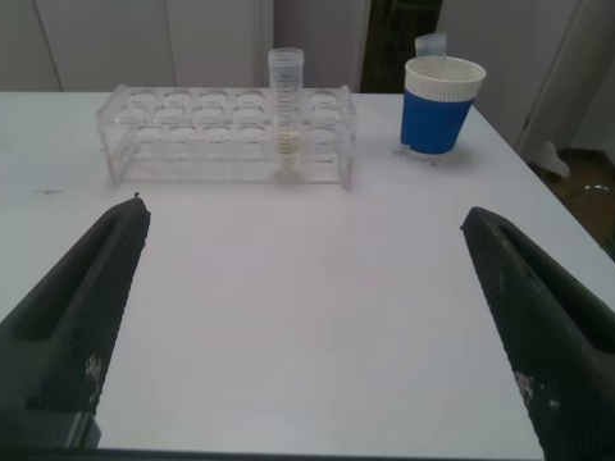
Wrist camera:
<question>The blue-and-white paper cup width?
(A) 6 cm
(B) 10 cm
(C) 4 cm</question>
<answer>(A) 6 cm</answer>
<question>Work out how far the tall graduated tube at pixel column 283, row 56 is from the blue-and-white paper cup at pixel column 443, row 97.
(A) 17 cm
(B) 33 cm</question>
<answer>(A) 17 cm</answer>
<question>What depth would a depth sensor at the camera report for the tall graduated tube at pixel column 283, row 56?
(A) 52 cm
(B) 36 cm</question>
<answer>(B) 36 cm</answer>
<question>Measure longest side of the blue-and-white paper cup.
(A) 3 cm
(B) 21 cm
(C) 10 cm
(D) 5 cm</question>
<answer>(C) 10 cm</answer>
